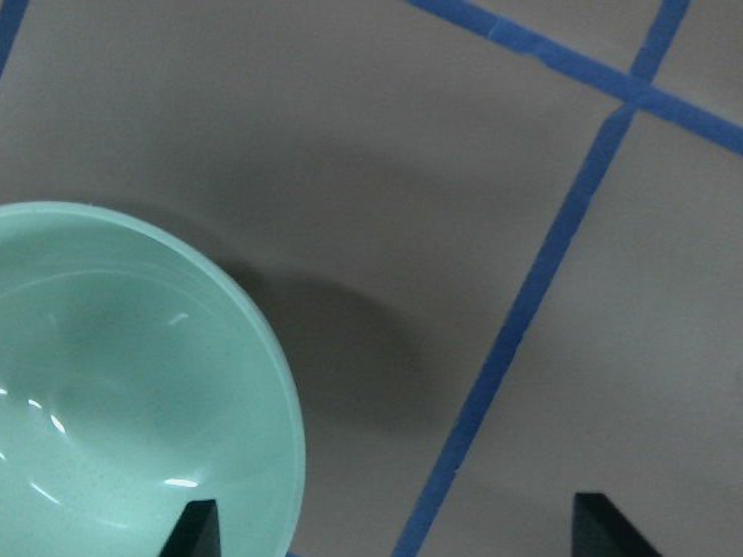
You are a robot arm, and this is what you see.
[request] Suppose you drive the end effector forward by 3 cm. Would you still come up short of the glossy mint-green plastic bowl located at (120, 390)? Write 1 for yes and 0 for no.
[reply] 1
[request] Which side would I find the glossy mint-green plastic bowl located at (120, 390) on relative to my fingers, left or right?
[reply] Left
